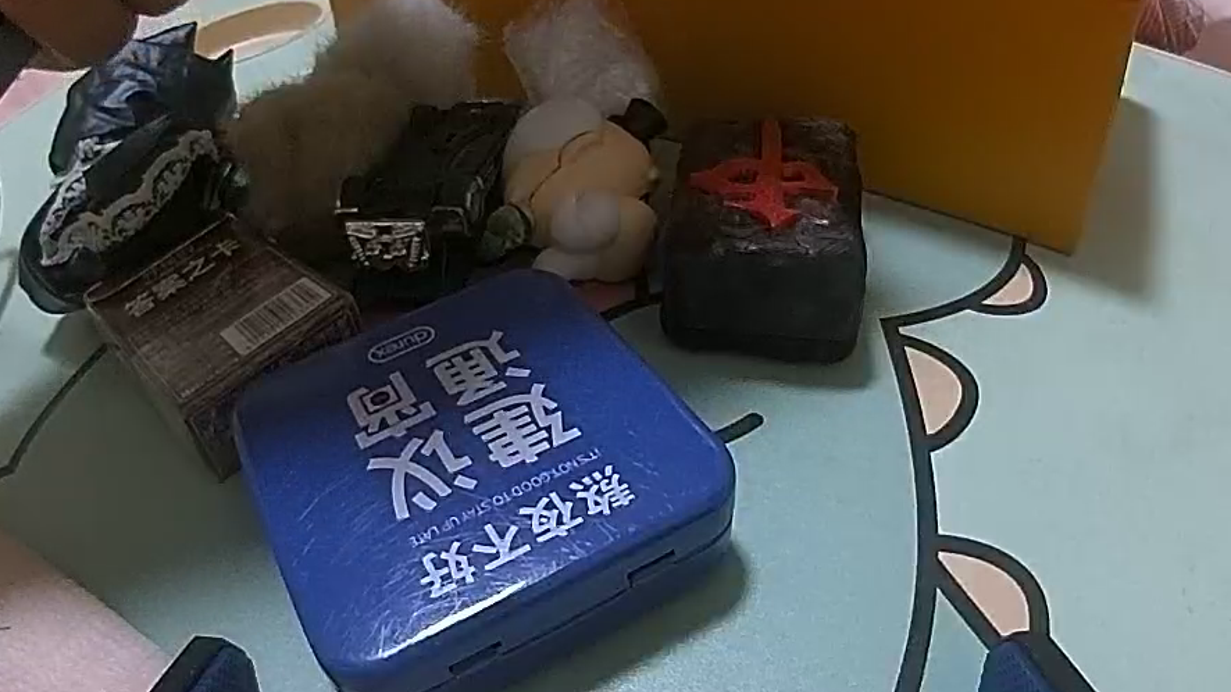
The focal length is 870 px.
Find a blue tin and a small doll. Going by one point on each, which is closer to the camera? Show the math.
Blue tin: at (481, 484), depth ≈ 12.7 cm
Small doll: at (578, 178), depth ≈ 17.6 cm
Compare the depths: 12.7 < 17.6
Closer to the camera: blue tin
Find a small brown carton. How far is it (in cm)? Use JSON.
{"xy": [217, 317], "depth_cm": 15.6}
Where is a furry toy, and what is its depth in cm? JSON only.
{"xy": [356, 95], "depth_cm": 18.4}
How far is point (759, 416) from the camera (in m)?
0.163
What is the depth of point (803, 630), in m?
0.132
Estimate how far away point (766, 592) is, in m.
0.137
